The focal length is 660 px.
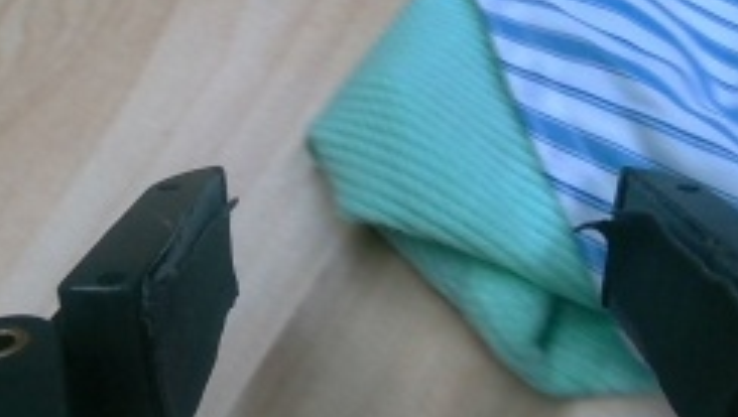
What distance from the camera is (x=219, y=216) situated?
96mm

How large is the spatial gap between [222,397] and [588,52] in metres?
0.09

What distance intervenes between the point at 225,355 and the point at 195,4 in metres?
0.09

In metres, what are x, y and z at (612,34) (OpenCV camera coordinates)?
(0.041, -0.030, 0.112)

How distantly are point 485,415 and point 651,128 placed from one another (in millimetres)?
56

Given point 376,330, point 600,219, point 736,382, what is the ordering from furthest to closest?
point 376,330
point 600,219
point 736,382

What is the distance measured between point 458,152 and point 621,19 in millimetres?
42

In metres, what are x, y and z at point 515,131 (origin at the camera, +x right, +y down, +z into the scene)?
(0.023, -0.012, 0.101)

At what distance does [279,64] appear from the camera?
0.15m

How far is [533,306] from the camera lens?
0.11 meters

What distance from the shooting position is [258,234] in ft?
0.42

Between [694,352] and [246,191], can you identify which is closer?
[694,352]

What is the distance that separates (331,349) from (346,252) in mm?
19

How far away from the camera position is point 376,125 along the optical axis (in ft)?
0.34

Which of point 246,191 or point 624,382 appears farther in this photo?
point 246,191

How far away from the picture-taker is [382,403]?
11.4cm

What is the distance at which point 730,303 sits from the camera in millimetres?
70

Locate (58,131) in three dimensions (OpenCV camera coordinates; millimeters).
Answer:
(-66, -16, 141)

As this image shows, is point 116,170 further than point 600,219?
Yes

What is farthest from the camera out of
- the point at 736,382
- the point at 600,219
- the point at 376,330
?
the point at 376,330

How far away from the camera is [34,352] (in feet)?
0.22

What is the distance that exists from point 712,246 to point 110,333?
0.07 meters

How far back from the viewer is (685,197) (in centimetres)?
8.5
